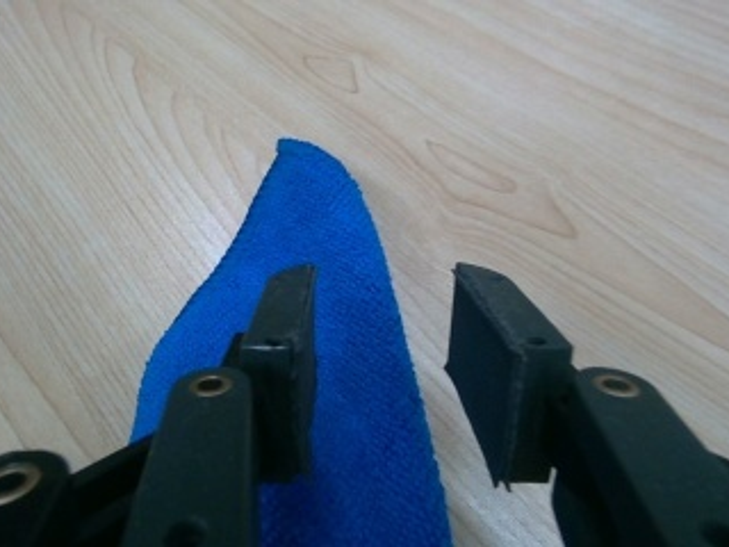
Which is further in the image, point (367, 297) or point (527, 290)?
point (527, 290)

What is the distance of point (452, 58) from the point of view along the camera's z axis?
0.675ft

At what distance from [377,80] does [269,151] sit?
0.178ft

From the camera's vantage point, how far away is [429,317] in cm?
15.0

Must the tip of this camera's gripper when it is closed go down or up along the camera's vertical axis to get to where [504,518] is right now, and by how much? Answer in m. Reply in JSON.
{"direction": "down", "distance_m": 0.055}

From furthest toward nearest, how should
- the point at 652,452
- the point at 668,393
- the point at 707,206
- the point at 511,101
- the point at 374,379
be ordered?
the point at 511,101, the point at 707,206, the point at 668,393, the point at 374,379, the point at 652,452

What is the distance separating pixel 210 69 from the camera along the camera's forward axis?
206 millimetres

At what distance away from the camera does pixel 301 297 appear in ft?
0.28

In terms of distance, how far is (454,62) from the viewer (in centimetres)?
20.4

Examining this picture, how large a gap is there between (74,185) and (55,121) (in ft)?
0.12

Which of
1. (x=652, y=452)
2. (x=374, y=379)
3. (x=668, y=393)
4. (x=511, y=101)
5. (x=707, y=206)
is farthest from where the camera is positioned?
(x=511, y=101)

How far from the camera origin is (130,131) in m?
0.19

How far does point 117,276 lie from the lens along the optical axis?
0.520ft

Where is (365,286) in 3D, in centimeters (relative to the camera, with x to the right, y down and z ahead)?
(0.0, 0.3, 12.5)

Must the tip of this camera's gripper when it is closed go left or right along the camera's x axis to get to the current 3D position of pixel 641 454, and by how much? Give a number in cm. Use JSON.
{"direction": "right", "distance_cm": 2.7}

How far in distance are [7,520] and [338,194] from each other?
11.9 centimetres

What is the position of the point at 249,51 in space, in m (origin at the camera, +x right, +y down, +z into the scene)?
(-0.050, -0.096, 0.211)

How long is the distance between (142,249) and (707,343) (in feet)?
0.58

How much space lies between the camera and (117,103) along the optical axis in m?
0.20

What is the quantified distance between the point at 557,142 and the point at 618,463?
15.1 cm

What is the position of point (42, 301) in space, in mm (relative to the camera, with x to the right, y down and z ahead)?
(-104, 9, 155)

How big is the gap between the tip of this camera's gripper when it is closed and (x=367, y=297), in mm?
10

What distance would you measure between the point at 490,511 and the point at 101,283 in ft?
0.44

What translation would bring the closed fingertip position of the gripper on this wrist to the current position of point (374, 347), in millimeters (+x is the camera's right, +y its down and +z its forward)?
(-2, 10, -2)

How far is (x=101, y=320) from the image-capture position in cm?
15.1

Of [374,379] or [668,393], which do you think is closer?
[374,379]

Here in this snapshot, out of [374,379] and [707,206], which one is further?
[707,206]
